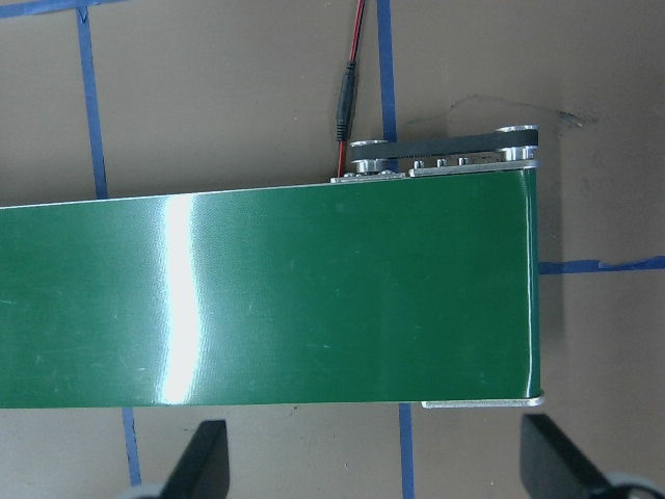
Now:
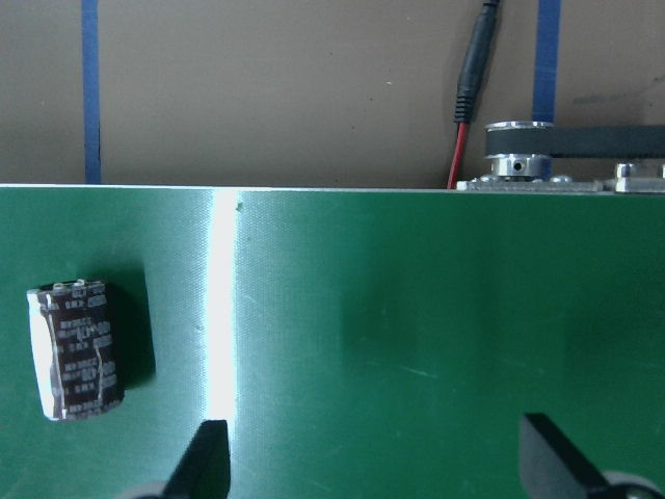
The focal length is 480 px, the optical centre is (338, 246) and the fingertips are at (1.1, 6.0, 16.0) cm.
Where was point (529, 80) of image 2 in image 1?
[379, 112]
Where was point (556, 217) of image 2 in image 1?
[385, 193]
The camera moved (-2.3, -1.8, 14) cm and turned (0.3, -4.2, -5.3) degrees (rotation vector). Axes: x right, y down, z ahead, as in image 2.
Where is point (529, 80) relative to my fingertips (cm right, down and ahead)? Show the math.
Match in image 1: (379, 112)
Lens distortion: small
Corrected for the turn = (379, 112) rotated by (-0.3, 4.2, 5.3) degrees = (427, 119)
Parallax in x = 427 - 529 = -102 px
Pixels from centre = 427 - 338 = 89 px
Depth = (focal length * move right - pixels from centre * move ahead) / parallax = (480 * (-2.3) - 89 * 14) / (-102) = (-1104 - 1246) / (-102) = -2350 / (-102) = 23.0 cm
Right of the camera = (x - centre x) * depth / focal length = (529 - 338) * 23.0 / 480 = 9.2 cm
Down from the camera = (y - centre y) * depth / focal length = (80 - 246) * 23.0 / 480 = -8.0 cm
Offset = (right, down, depth) - fingertips = (9.2, -8.0, 23.0) - (1.1, 6.0, 16.0) = (8.1, -14.0, 7.0) cm
Between the fingers? no
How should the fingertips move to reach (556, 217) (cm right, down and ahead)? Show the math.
Match in image 1: (385, 193)
Lens distortion: small
Corrected for the turn = (385, 193) rotated by (-0.3, 4.2, 5.3) degrees = (425, 201)
Parallax in x = 425 - 556 = -131 px
Pixels from centre = 425 - 338 = 87 px
Depth = (focal length * move right - pixels from centre * move ahead) / parallax = (480 * (-2.3) - 87 * 14) / (-131) = (-1104 - 1218) / (-131) = -2322 / (-131) = 17.7 cm
Right of the camera = (x - centre x) * depth / focal length = (556 - 338) * 17.7 / 480 = 8.0 cm
Down from the camera = (y - centre y) * depth / focal length = (217 - 246) * 17.7 / 480 = -1.1 cm
Offset = (right, down, depth) - fingertips = (8.0, -1.1, 17.7) - (1.1, 6.0, 16.0) = (6.9, -7.1, 1.7) cm
Between the fingers? no
